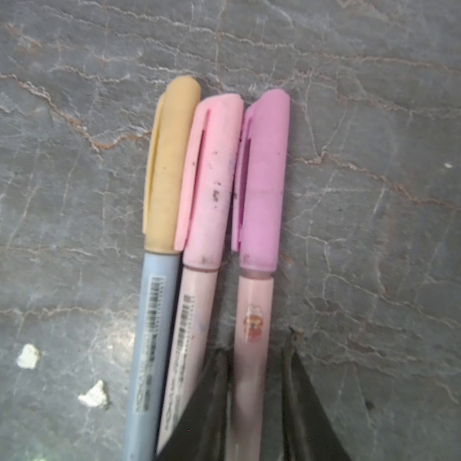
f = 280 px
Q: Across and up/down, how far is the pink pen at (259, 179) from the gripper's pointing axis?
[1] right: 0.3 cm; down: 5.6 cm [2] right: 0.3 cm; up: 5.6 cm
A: 2
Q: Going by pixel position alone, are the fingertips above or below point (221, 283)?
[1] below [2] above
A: 1
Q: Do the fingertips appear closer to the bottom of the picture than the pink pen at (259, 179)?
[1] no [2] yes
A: 2
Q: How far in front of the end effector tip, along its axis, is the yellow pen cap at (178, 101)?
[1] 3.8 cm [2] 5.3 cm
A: 1
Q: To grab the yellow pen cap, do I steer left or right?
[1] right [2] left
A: 2
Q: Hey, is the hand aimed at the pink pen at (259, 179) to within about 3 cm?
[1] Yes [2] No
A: 2
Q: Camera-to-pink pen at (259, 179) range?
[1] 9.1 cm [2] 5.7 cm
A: 1
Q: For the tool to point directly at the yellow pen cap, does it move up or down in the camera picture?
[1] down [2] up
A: 2
